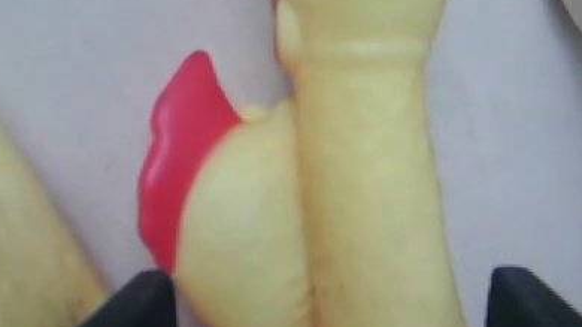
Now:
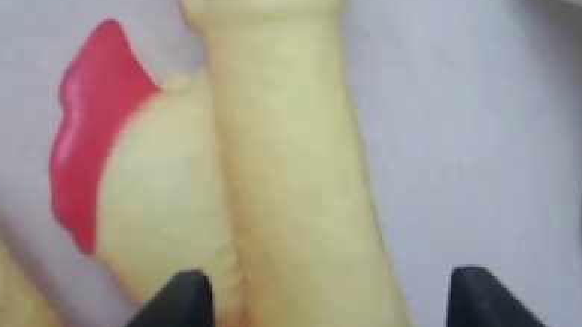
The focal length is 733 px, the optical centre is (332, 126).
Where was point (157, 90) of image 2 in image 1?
[240, 121]
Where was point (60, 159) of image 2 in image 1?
[148, 182]
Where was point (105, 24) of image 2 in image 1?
[195, 55]
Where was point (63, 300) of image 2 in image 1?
hidden
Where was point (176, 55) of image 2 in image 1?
[254, 89]
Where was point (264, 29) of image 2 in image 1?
[359, 73]
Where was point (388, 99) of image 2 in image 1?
[446, 144]
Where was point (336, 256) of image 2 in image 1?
[411, 295]
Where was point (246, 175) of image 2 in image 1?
[329, 210]
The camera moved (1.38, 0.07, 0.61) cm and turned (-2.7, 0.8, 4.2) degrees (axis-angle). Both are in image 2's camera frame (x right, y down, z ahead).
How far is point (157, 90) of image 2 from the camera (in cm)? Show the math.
In image 1: (240, 121)
Lens distortion: small
With the camera's turn undone = (240, 121) rotated by (2.7, -0.8, -4.2) degrees = (228, 94)
Disparity in x = 228 − 157 = 71 px
Pixels from centre = 228 − 332 = -104 px
Depth = (focal length × move right − pixels from centre × move ahead) / disparity = (733 × 1.38 − (-104) × 0.61) / 71 = (1011.54 − (-63.44)) / 71 = 1074.98 / 71 = 15.1 cm
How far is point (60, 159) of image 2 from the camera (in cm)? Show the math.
In image 1: (148, 182)
Lens distortion: small
With the camera's turn undone = (148, 182) rotated by (2.7, -0.8, -4.2) degrees = (141, 161)
Disparity in x = 141 − 60 = 81 px
Pixels from centre = 141 − 332 = -191 px
Depth = (focal length × move right − pixels from centre × move ahead) / disparity = (733 × 1.38 − (-191) × 0.61) / 81 = (1011.54 − (-116.51)) / 81 = 1128.05 / 81 = 13.9 cm
